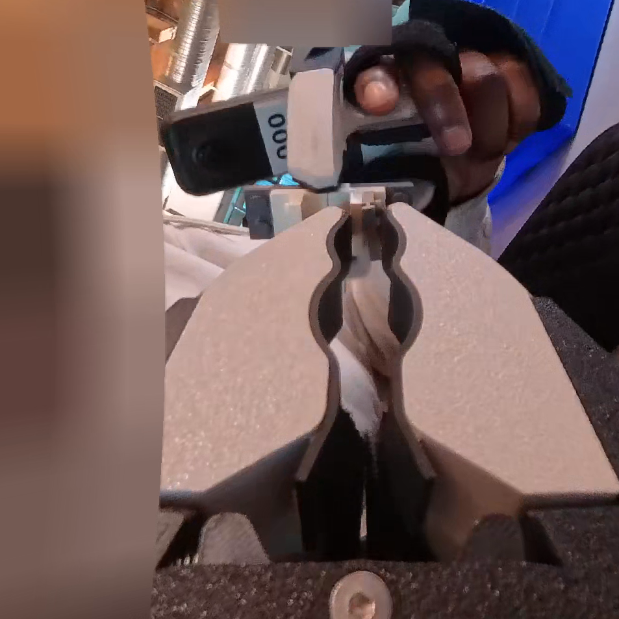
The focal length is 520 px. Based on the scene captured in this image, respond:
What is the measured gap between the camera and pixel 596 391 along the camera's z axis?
75mm

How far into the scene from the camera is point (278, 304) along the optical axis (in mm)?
95

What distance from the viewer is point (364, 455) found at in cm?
29.9

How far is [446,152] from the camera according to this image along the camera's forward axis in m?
0.18

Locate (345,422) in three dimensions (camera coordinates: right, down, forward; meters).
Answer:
(0.024, 0.062, 0.310)

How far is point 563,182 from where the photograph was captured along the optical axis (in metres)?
0.28

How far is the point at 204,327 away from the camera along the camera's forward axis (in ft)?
0.30

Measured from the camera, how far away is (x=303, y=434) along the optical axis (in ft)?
0.24

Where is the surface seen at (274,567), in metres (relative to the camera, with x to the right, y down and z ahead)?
(-0.003, 0.026, 0.058)

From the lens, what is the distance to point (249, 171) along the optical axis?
269 mm

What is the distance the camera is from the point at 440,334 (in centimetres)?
8.7

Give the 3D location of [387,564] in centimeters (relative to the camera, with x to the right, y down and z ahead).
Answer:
(0.9, 2.6, 5.7)
